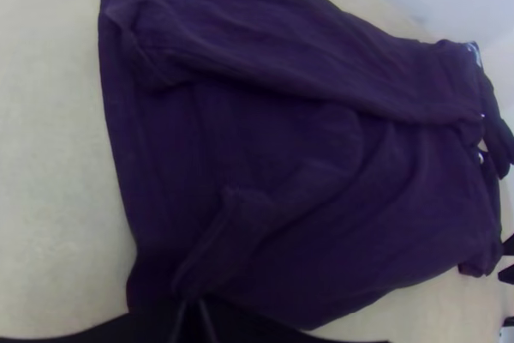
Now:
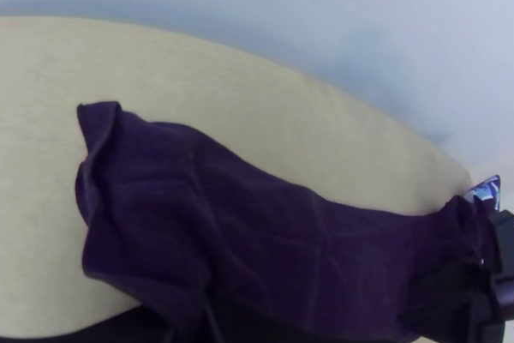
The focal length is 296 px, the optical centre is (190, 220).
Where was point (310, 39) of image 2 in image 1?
out of view
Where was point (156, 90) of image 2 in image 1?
out of view
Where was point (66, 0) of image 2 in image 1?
out of view
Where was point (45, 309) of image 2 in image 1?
[93, 4]
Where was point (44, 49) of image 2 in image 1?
out of view
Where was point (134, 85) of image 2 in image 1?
out of view
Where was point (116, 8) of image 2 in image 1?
out of view
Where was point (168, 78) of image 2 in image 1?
out of view
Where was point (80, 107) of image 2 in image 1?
out of view
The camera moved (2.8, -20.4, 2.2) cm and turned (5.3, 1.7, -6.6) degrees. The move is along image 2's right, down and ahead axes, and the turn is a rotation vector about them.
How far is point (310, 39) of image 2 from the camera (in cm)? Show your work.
Match in image 1: out of view, so can't triangulate
Depth by eye ≈ 29.2 cm
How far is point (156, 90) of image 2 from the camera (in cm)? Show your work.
Match in image 1: out of view, so can't triangulate
Depth by eye ≈ 22.6 cm
